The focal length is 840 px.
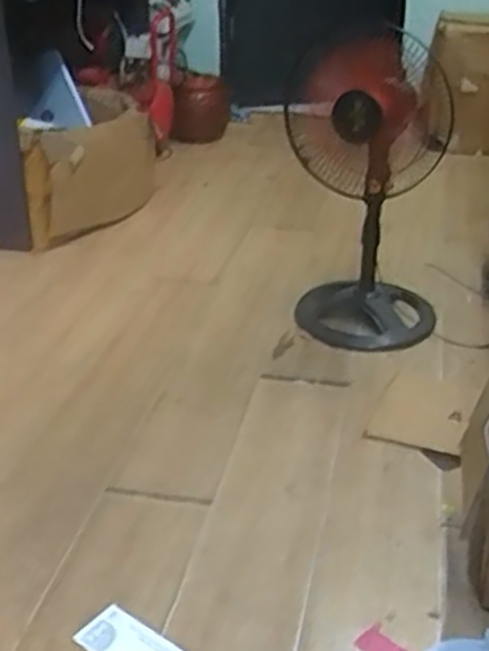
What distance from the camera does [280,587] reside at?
126.9 cm

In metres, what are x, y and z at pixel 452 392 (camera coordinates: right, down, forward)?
(0.421, 0.135, 1.671)

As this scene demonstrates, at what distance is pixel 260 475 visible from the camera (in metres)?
1.565

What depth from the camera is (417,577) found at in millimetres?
1247

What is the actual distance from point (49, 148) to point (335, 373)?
0.989 meters

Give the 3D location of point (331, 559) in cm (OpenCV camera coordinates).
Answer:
(13.5, 36.0, 130.2)

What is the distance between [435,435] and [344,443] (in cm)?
19.1

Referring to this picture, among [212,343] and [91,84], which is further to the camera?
[91,84]

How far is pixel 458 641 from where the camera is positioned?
112.6 centimetres

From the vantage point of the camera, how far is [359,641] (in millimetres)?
1151

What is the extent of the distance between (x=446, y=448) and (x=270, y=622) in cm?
52.6

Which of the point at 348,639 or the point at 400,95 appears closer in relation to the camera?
the point at 348,639

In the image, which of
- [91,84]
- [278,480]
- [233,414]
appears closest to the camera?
[278,480]

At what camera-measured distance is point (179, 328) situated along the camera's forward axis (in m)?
1.961

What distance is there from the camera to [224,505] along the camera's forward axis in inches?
58.49

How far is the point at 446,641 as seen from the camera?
1.128 metres

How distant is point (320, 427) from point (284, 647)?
51.6 centimetres

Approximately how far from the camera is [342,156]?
1.618m

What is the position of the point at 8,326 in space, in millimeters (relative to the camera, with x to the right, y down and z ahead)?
(-596, 0, 2165)

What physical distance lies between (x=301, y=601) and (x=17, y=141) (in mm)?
1447

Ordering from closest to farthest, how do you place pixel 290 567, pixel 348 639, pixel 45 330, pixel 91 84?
pixel 348 639
pixel 290 567
pixel 45 330
pixel 91 84

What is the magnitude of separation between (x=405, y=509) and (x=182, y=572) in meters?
0.385

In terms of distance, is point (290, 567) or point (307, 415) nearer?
point (290, 567)
